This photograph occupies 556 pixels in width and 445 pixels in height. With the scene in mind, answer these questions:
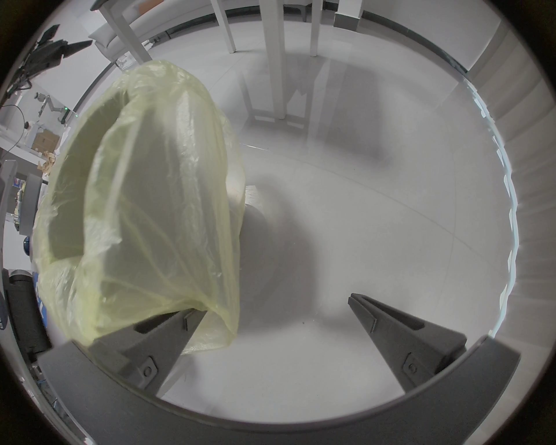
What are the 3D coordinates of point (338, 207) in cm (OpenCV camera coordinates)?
(11.6, -3.0, 27.2)

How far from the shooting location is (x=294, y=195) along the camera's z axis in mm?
282

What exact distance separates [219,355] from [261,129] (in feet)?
1.682

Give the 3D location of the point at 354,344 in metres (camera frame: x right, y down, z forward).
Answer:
(0.155, 0.245, 0.232)

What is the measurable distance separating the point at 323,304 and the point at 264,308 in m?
0.111

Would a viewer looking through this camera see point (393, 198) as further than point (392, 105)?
No

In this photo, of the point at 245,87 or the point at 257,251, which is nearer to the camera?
the point at 257,251

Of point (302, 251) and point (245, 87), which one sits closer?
point (302, 251)

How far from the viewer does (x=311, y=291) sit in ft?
0.840

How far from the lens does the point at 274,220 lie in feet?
0.916

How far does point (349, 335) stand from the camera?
23.6 centimetres

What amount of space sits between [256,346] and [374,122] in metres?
0.575

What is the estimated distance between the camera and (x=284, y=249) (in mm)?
270

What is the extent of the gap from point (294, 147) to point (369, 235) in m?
0.234

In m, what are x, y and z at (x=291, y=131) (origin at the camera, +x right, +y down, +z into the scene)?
(0.030, -0.203, 0.303)

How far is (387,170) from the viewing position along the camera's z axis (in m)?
0.274

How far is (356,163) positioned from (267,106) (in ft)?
0.848

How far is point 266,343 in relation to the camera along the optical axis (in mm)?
247

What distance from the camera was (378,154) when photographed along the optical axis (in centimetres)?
28.0

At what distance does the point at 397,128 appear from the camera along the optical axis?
287 millimetres

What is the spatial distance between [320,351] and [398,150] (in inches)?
18.85
